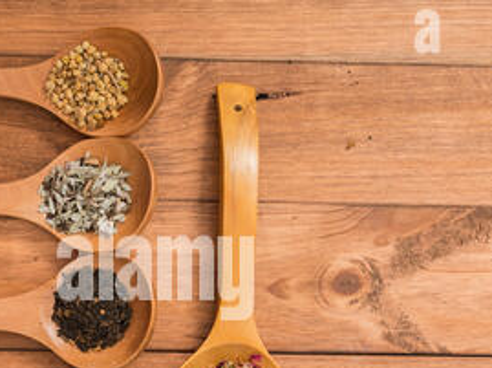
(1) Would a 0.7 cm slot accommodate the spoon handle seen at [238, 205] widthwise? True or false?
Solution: False
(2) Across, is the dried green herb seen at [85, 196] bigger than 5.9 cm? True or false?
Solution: False
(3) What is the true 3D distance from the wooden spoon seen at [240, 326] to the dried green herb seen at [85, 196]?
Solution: Roughly 10.3 cm
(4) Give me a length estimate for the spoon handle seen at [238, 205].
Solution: Roughly 12.4 cm
